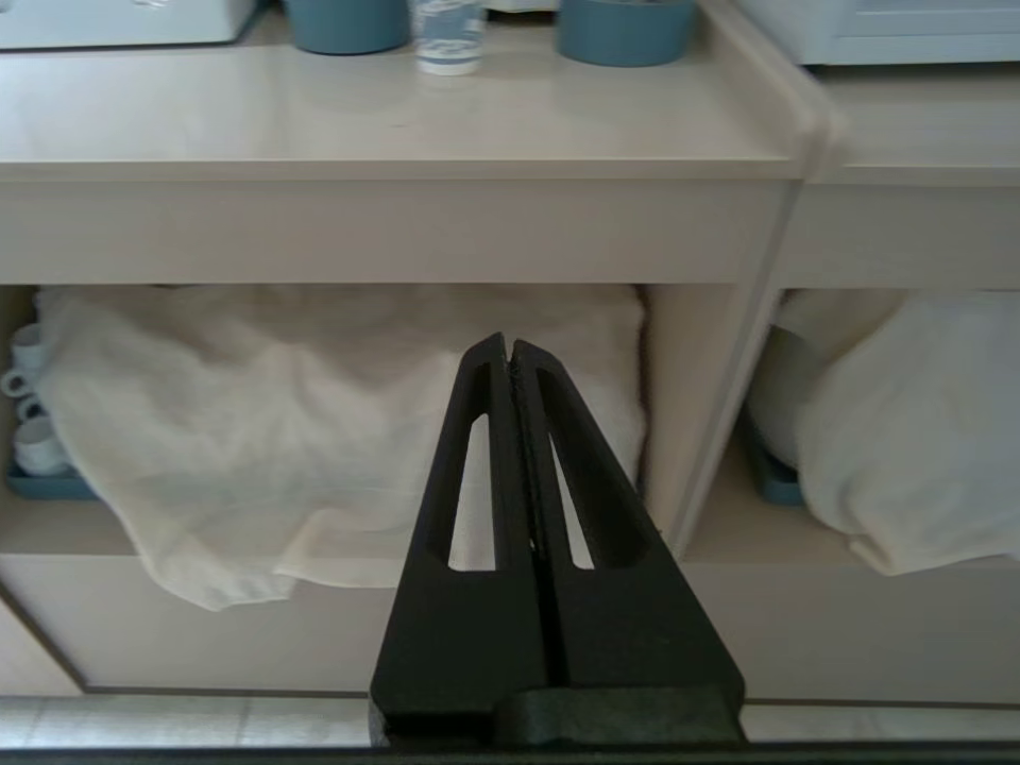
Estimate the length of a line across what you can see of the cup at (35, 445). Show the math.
Physical span ≈ 7.2 cm
Edges: (24, 422), (49, 475)
Span in the image = √((49 - 24)² + (475 - 422)²) = 59 px
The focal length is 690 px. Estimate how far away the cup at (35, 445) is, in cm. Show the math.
Depth = focal length · physical span / span in the image = 690 · 7.2 / 59 = 84.2 cm
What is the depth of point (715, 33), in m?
0.595
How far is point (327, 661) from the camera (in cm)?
98.4
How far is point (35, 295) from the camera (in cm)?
90.9
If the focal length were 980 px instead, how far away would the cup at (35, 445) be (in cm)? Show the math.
Depth = focal length · physical span / span in the image = 980 · 7.2 / 59 = 119.6 cm
